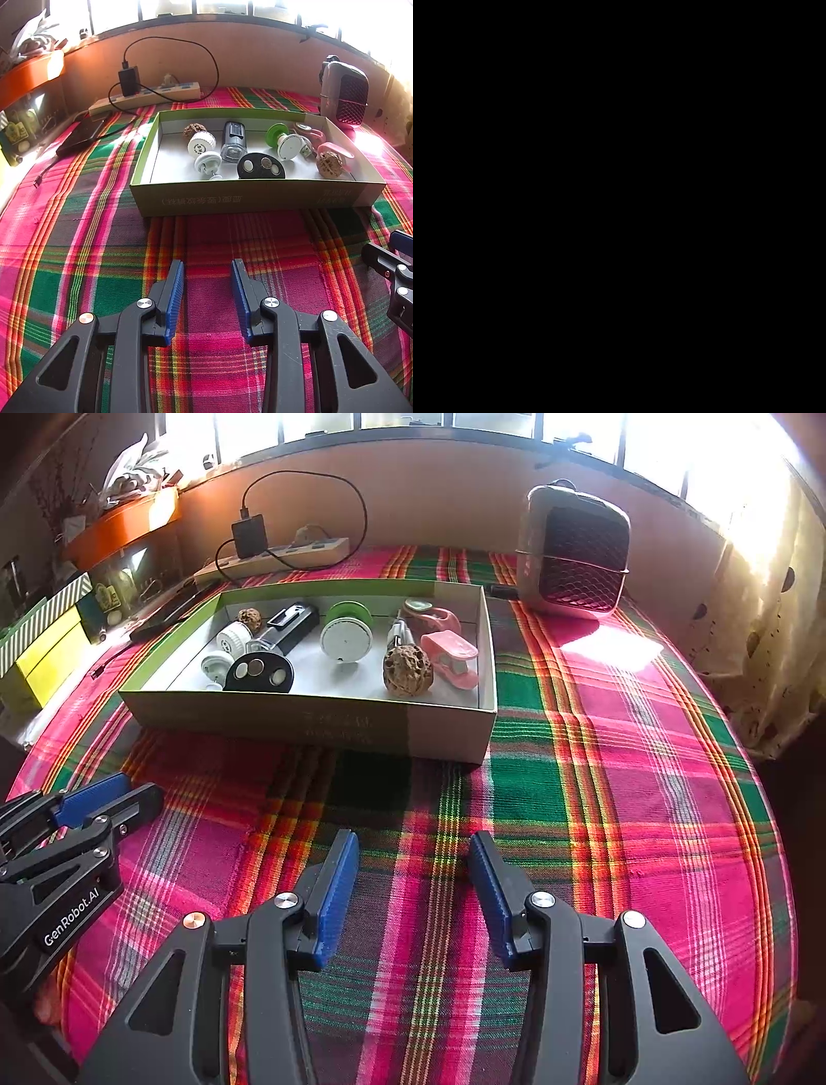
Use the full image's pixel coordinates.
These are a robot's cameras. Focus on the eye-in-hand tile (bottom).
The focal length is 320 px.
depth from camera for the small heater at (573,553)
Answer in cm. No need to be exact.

around 21 centimetres

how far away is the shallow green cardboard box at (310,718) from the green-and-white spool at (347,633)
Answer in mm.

around 75 millimetres

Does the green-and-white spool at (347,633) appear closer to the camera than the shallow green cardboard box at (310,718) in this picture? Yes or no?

no

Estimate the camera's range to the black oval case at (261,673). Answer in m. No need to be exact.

around 0.17 metres

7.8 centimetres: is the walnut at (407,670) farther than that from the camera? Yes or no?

yes

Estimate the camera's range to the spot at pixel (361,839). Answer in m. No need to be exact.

around 0.13 metres

